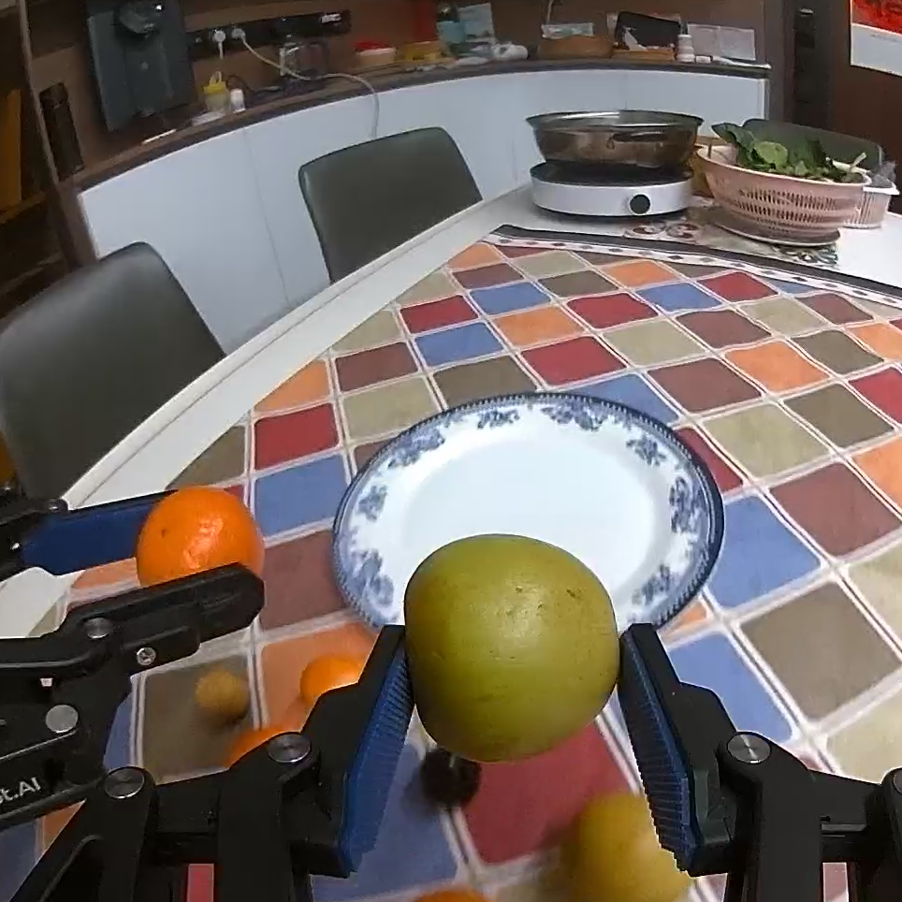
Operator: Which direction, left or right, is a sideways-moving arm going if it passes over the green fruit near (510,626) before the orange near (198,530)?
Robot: Left
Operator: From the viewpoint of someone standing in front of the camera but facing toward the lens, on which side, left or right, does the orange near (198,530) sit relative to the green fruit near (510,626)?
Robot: Right
